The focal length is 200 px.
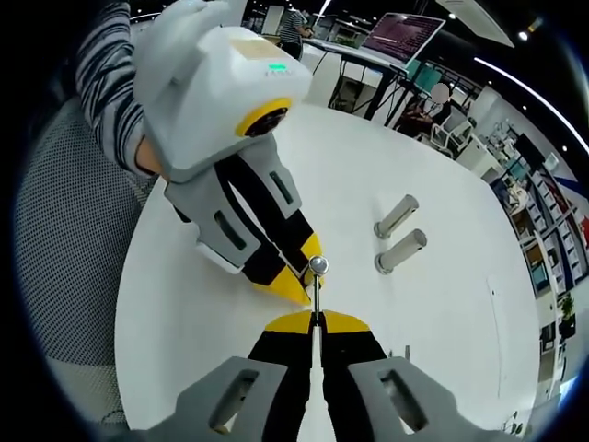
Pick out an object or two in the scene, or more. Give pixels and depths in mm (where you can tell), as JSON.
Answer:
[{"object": "cotter pin", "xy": [315, 298]}, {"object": "held metal pin", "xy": [319, 265], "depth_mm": 119}]

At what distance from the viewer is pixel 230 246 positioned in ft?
0.347

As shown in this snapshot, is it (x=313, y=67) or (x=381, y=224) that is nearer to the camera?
(x=381, y=224)

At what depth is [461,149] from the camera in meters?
2.340

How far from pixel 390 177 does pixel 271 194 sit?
0.864ft

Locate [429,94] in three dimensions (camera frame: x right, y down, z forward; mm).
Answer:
(1016, -1080, 1092)

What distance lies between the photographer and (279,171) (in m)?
0.134

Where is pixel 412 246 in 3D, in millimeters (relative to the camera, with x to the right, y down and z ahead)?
(100, 20, 162)

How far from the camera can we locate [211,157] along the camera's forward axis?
84mm

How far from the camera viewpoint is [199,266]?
156 millimetres

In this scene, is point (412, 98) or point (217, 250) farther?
point (412, 98)

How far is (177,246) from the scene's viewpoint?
158mm

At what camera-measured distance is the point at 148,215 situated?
16.3 centimetres

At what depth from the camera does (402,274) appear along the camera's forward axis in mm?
210

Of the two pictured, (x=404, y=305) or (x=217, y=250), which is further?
(x=404, y=305)

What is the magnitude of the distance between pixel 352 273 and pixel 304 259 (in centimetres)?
7.6

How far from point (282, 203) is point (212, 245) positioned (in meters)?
0.057

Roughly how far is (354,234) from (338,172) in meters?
0.105
